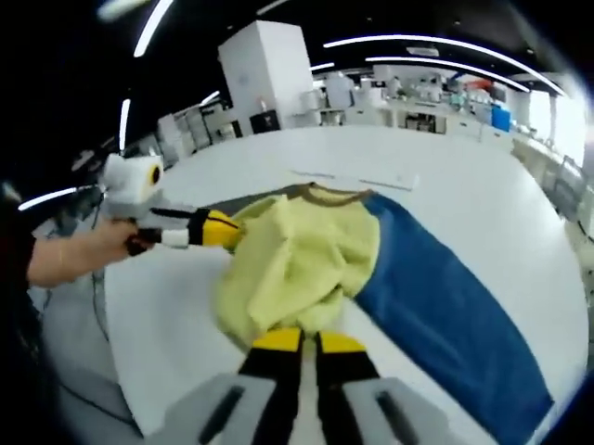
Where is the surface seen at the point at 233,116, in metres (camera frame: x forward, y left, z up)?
(2.701, 1.231, 2.100)

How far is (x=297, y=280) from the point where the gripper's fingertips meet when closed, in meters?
0.049

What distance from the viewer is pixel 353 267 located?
0.203 meters

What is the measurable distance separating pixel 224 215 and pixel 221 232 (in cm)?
3.5

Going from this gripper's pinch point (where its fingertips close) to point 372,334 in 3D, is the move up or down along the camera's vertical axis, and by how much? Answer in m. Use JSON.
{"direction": "down", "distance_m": 0.034}

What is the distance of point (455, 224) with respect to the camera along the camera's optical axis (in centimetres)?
23.4

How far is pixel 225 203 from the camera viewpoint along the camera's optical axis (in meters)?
0.430

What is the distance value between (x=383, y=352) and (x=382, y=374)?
0.021m

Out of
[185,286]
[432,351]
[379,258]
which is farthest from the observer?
[185,286]

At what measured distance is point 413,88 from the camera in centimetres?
353.5

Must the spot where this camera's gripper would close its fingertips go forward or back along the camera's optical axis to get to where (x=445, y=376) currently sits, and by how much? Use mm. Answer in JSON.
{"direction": "back", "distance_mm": 25}

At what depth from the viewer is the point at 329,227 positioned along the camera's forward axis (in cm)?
26.4

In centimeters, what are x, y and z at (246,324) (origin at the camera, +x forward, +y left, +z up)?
(14.5, 4.9, -7.1)

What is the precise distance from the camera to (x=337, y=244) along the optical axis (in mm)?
217

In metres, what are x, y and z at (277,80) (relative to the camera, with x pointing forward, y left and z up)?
(2.036, 0.381, 2.213)

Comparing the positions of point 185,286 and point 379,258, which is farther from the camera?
point 185,286

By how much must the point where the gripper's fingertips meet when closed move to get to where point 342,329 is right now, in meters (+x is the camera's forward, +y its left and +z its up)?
(0.042, -0.024, -0.032)

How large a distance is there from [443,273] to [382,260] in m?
0.077

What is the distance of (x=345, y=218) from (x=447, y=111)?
2.714m

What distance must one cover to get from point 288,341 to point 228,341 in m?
0.123

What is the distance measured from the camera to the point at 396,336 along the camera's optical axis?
0.486 feet

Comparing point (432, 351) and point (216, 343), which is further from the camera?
point (216, 343)

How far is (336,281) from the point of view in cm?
18.1

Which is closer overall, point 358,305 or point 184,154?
point 358,305

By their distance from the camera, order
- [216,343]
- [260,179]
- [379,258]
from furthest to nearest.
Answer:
1. [260,179]
2. [379,258]
3. [216,343]

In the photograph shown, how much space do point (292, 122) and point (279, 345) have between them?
297.7 centimetres

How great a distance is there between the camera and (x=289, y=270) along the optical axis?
174 mm
